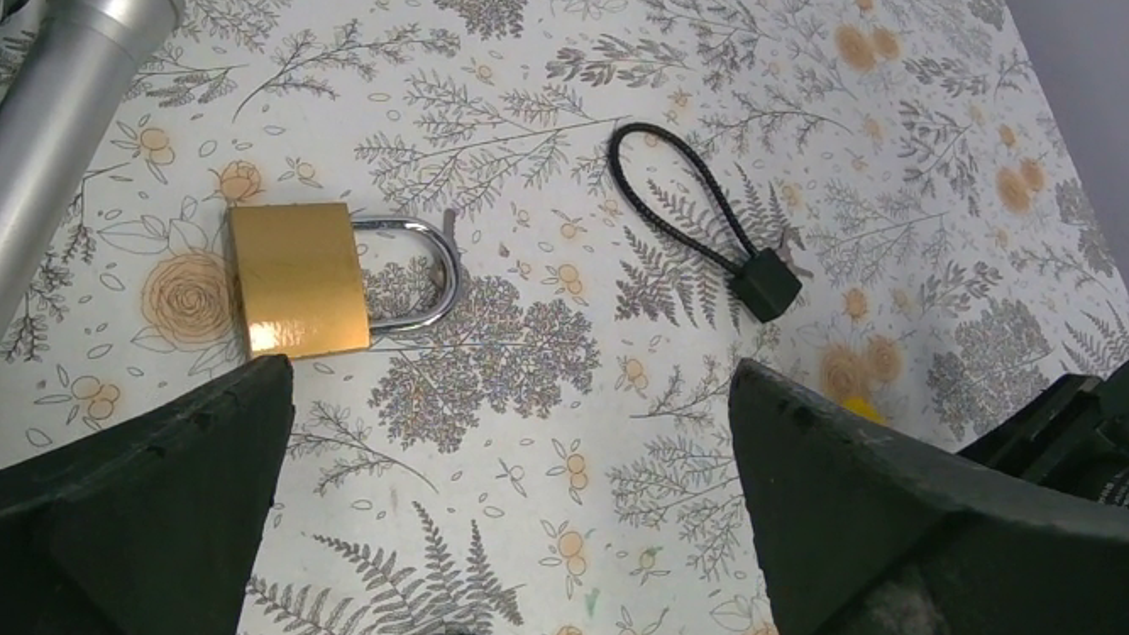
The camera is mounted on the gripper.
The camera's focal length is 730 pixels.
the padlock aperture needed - 6.4 cm
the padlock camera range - 30.4 cm
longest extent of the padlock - 10.1 cm
